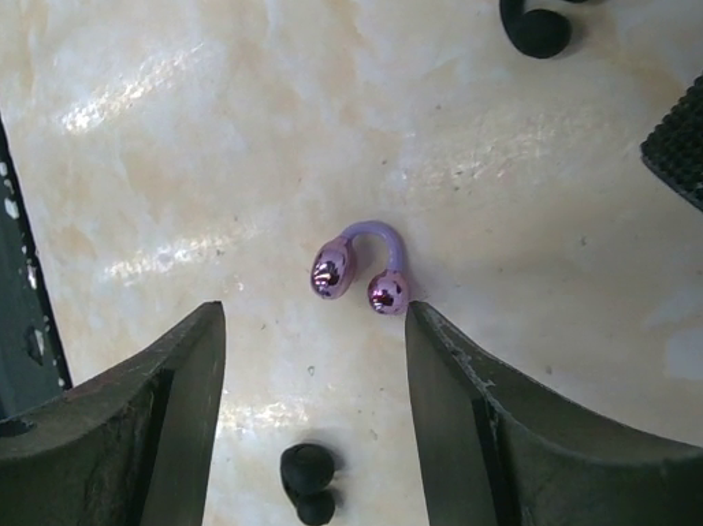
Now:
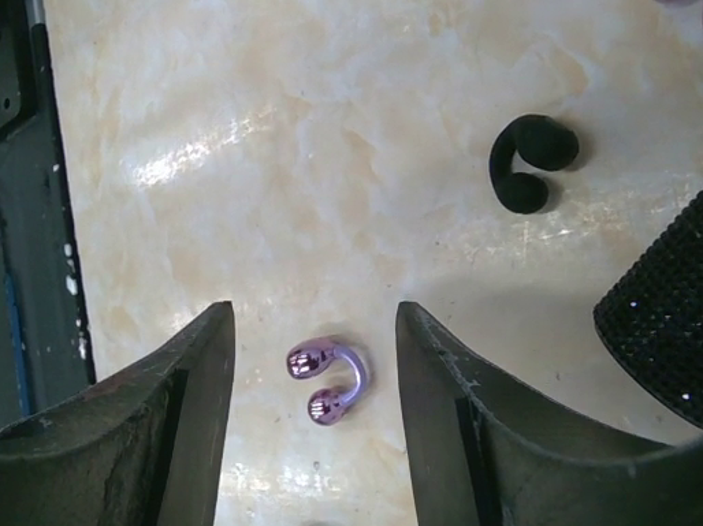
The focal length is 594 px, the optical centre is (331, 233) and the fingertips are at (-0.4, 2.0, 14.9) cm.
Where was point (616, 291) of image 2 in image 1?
[668, 123]
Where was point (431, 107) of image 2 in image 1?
out of view
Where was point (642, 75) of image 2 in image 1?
out of view
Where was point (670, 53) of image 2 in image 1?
out of view
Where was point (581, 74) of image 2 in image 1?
out of view
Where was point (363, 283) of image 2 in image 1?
[353, 163]
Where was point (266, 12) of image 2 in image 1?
out of view
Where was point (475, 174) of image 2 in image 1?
[480, 21]
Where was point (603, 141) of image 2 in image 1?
out of view
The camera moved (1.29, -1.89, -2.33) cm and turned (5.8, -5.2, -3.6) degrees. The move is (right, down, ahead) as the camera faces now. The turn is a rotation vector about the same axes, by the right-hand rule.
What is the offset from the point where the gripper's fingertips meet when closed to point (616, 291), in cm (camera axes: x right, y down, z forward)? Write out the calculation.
In image 1: (668, 123)
Lens distortion: small
With the camera's turn undone = (668, 123) rotated by (-5.8, 5.2, 3.6) degrees = (743, 204)
Shift in x = 743 - 616 = 127 px
Pixels from centre = 743 - 331 = 412 px
Depth = (focal length * move right - pixels from centre * move ahead) / shift = (594 * 1.29 - 412 * (-2.33)) / 127 = (766.26 - (-959.96)) / 127 = 1726.22 / 127 = 13.6 cm
Right of the camera = (x - centre x) * depth / focal length = (616 - 331) * 13.6 / 594 = 6.5 cm
Down from the camera = (y - centre y) * depth / focal length = (291 - 233) * 13.6 / 594 = 1.3 cm
Offset = (right, down, depth) - fingertips = (6.5, 1.3, 13.6) - (-0.4, 2.0, 14.9) = (6.9, -0.7, -1.3) cm
Between the fingers? no
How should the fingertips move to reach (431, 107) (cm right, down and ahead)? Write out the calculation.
In image 1: out of view, so can't triangulate
Estimated depth: about 18.5 cm
Right of the camera = (x - centre x) * depth / focal length = (431 - 331) * 18.5 / 594 = 3.1 cm
Down from the camera = (y - centre y) * depth / focal length = (107 - 233) * 18.5 / 594 = -3.9 cm
Offset = (right, down, depth) - fingertips = (3.1, -3.9, 18.5) - (-0.4, 2.0, 14.9) = (3.5, -5.9, 3.6) cm
Between the fingers? no
